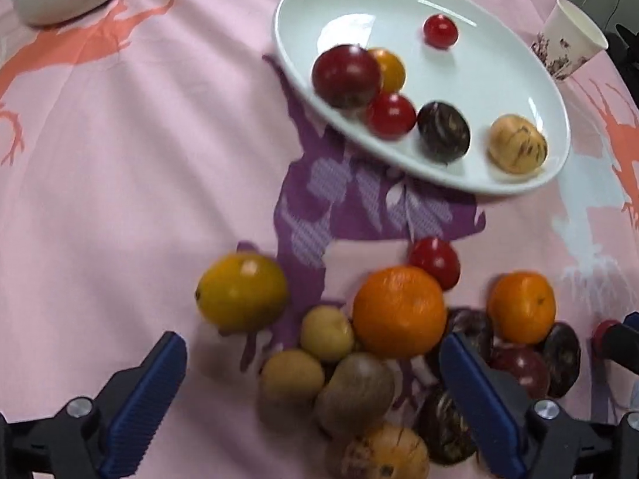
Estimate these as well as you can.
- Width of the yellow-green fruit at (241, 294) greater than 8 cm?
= no
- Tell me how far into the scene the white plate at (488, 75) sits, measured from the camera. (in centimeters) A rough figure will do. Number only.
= 28
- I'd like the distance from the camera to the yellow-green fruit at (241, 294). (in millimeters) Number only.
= 152
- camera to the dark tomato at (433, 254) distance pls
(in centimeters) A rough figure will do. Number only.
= 18
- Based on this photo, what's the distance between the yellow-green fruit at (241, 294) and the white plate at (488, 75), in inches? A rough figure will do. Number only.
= 12
